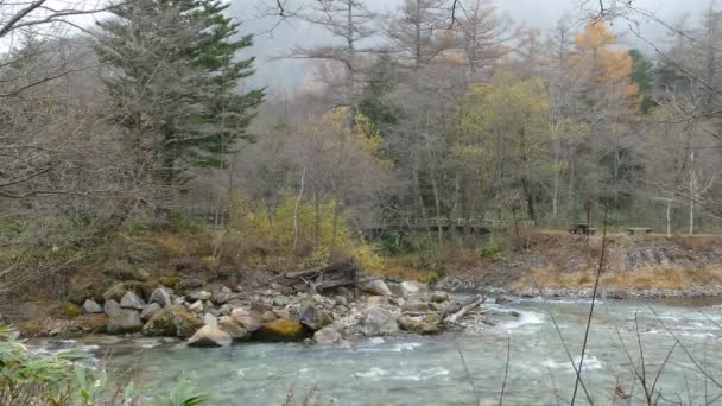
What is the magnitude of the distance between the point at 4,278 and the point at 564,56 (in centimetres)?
3755

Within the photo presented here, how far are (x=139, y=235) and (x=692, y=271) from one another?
20798 millimetres

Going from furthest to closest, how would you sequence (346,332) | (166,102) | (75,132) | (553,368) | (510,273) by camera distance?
(510,273)
(166,102)
(346,332)
(553,368)
(75,132)

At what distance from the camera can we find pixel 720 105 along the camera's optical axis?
3.14 m

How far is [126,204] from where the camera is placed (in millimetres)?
12406

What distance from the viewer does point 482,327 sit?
1625cm

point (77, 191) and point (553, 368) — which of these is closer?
point (77, 191)

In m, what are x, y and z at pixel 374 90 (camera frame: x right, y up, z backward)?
(0.72, 5.91, -33.75)

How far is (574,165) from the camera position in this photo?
3306 cm

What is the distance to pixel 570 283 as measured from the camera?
25672 millimetres

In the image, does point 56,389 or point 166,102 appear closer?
point 56,389

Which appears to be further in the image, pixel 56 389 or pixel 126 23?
pixel 126 23

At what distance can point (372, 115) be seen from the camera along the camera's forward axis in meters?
33.6

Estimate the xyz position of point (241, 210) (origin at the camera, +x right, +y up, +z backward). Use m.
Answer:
(-4.11, -0.27, -22.06)

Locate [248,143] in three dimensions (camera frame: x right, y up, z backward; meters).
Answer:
(-4.57, 2.44, -26.11)

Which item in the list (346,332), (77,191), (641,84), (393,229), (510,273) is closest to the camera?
(77,191)

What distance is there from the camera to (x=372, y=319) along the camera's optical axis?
610 inches

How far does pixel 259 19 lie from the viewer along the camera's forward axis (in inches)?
136

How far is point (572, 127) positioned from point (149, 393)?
26.0 meters

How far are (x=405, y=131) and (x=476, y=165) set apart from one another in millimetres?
3717

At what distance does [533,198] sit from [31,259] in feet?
92.0

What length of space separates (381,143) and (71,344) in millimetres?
20596

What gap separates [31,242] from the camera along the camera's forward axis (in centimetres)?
704
